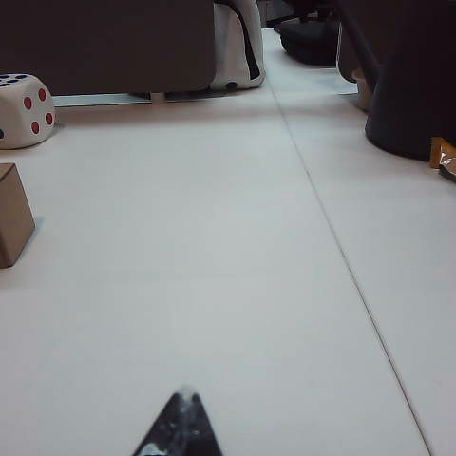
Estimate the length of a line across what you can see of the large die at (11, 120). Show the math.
Physical size ≈ 10.0 cm
Edges: (5, 75), (16, 147)
Size in the image = √((16 − 5)² + (147 − 75)²) = 73 px
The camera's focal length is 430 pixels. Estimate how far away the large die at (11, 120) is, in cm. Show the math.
Depth = focal length × physical size / size in the image = 430 × 10.0 / 73 = 58.9 cm
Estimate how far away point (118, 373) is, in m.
0.27
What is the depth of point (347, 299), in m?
0.32
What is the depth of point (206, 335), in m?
0.29
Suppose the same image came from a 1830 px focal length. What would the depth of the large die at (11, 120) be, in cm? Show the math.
Depth = focal length × physical size / size in the image = 1830 × 10.0 / 73 = 250.7 cm
